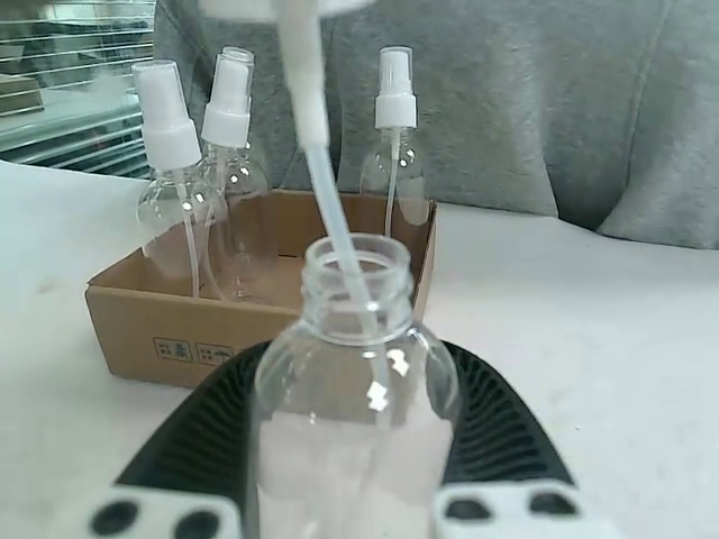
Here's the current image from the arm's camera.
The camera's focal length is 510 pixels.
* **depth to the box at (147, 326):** 254 millimeters
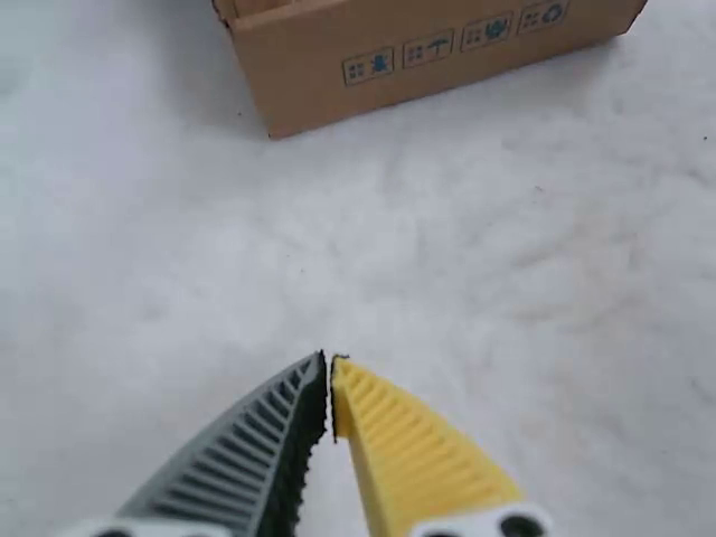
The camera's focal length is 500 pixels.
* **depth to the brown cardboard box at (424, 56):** 198 millimeters
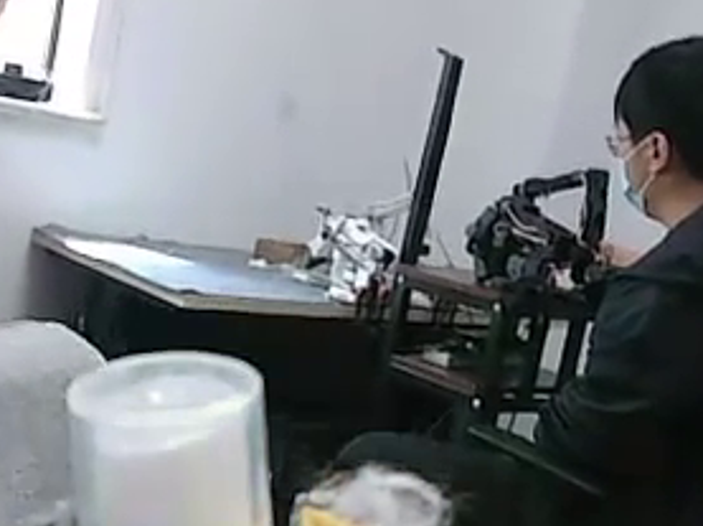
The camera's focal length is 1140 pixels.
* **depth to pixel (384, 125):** 3178 millimeters
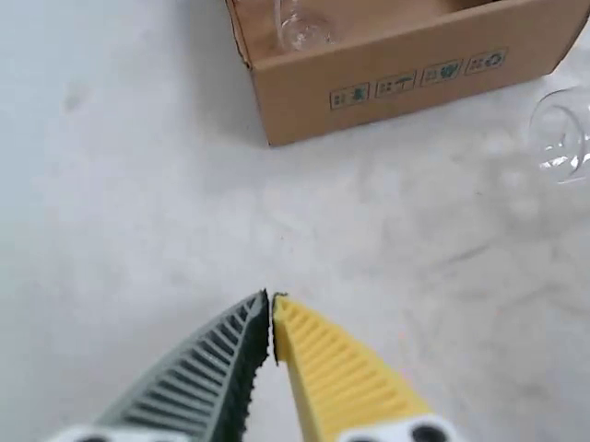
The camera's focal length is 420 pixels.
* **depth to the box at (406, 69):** 202 millimeters
